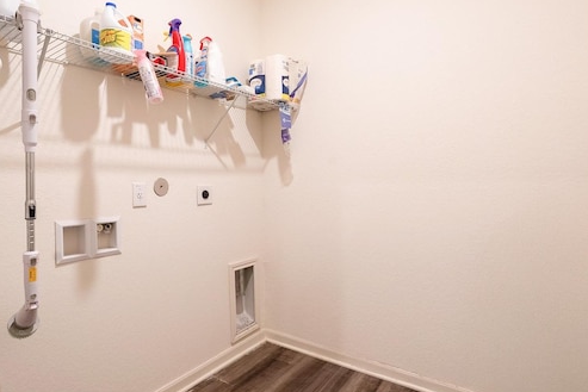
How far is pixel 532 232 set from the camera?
5.30ft

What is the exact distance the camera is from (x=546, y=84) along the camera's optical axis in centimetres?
156

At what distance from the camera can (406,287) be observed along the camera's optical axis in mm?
1900

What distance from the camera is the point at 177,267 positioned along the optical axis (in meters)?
1.72

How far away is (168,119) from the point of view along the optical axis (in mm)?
1667

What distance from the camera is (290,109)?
2.13 meters

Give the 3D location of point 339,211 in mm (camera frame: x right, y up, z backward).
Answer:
(262, -92, -2070)

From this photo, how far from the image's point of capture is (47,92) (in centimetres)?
121

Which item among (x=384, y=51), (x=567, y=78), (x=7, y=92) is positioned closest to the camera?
(x=7, y=92)

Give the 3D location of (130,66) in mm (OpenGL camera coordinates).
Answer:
(-675, 535, -1340)

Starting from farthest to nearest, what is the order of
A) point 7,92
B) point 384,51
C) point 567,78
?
point 384,51
point 567,78
point 7,92

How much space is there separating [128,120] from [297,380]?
1.63m

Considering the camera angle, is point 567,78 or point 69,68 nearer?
point 69,68

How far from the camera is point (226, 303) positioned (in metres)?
2.02

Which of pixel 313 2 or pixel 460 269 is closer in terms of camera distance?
pixel 460 269

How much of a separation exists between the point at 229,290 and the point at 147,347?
1.90 feet

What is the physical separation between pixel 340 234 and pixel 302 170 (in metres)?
0.46

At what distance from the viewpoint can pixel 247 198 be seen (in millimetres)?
2198

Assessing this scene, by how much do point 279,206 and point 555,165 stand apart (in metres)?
1.43

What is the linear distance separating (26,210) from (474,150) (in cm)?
184

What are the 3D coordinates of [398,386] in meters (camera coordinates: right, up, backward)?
(0.56, -1.03, -1.90)

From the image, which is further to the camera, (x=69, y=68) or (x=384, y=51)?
(x=384, y=51)

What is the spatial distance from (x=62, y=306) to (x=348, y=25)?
2.01 meters
